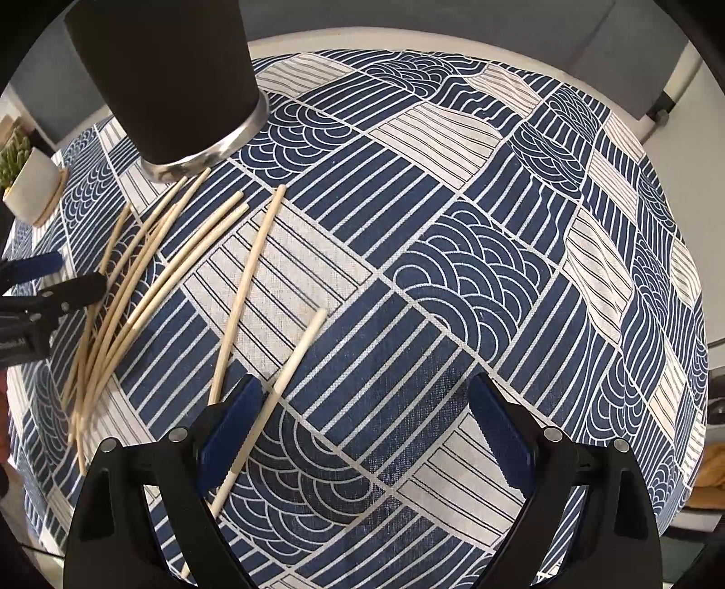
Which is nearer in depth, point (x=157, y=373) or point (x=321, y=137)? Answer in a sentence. From the camera's viewpoint, the closer of point (x=157, y=373) and point (x=321, y=137) is point (x=157, y=373).
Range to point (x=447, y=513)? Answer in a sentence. Relative to the camera, point (x=447, y=513) sits at a depth of 10.1 cm.
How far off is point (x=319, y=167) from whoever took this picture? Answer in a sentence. Seen from the camera, point (x=319, y=167) lies at a depth of 15.2 cm.
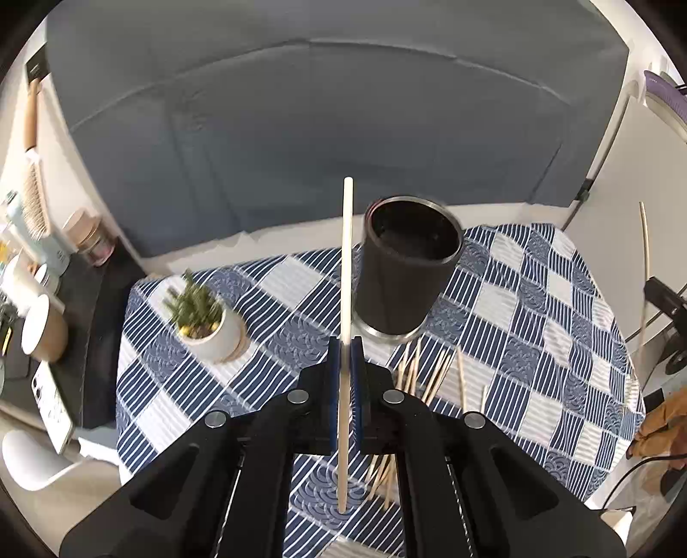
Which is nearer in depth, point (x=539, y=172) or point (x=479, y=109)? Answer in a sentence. From the camera's viewpoint, the closer of point (x=539, y=172) and point (x=479, y=109) is point (x=479, y=109).
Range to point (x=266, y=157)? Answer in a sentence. Relative to the camera, point (x=266, y=157) sits at a depth of 34.1 cm.
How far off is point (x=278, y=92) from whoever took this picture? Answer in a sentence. Seen from the camera, point (x=278, y=92) lies at a depth of 26.5 cm.
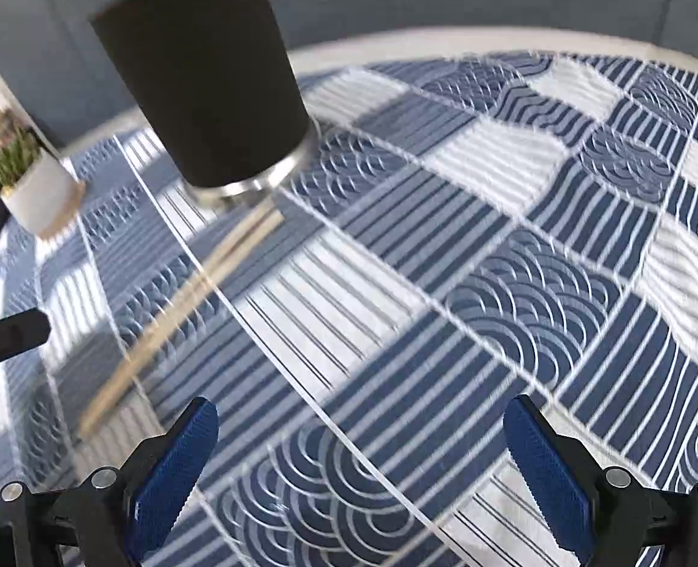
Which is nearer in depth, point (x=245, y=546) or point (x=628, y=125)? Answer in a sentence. From the camera's viewpoint, the closer of point (x=245, y=546) and point (x=628, y=125) is point (x=245, y=546).
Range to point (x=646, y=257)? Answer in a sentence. Relative to the camera, point (x=646, y=257) sits at a depth of 16.1 cm.
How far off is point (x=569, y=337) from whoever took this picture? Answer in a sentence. Seen from the camera, point (x=569, y=337) lies at a depth of 15.2 cm.
